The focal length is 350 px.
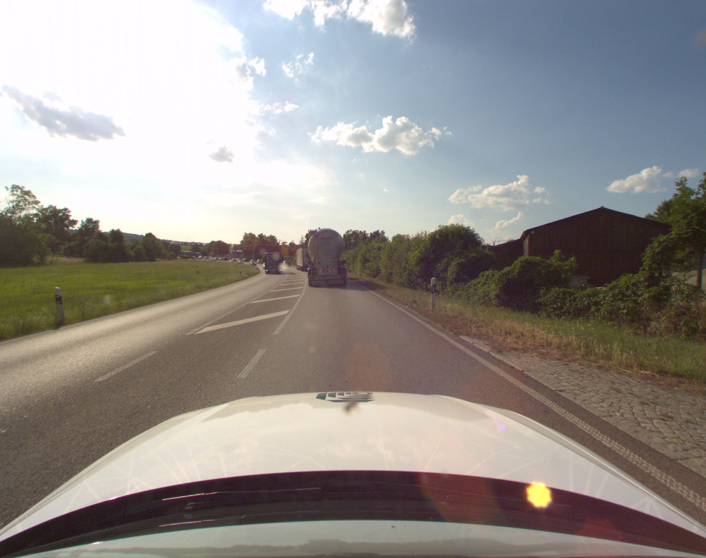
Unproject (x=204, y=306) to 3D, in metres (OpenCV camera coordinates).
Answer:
(-5.57, 1.01, 12.79)

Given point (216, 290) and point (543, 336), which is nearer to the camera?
point (543, 336)

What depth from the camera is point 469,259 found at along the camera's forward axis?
16.1 meters

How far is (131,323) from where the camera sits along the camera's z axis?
365 inches

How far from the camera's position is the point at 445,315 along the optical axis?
9.38 metres

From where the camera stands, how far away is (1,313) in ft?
40.7

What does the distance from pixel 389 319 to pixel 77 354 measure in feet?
22.4

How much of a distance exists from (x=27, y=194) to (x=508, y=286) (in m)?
78.0

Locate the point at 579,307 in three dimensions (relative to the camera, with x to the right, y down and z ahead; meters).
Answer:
(6.12, 0.74, 9.65)

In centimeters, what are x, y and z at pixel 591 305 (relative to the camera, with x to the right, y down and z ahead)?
(620, 66, 932)

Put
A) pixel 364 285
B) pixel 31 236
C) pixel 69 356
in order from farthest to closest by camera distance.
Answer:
1. pixel 31 236
2. pixel 364 285
3. pixel 69 356

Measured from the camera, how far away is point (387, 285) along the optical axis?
23.2 metres

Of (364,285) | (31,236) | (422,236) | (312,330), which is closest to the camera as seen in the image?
(312,330)

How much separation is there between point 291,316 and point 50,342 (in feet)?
17.9

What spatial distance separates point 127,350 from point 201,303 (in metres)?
8.07

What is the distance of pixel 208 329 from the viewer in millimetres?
8045

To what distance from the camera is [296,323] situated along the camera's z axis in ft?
29.4

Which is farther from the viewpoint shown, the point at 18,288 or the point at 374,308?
the point at 18,288

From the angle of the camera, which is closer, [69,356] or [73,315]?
[69,356]

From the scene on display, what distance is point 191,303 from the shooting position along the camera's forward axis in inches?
544

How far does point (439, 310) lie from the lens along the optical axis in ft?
34.6

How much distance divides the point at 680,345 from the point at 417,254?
1238cm

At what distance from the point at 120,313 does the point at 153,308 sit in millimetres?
1442
